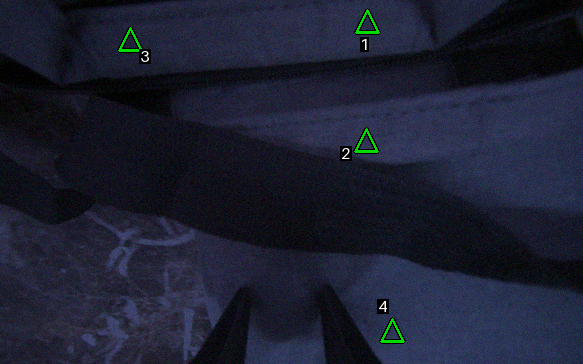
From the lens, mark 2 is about 2.9 inches away.
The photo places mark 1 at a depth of 2.7 inches.
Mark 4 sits 3.7 inches from the camera.
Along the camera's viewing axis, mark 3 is 2.7 inches out.
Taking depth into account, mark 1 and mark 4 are 4.8 inches apart.
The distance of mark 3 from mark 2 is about 3.5 inches.
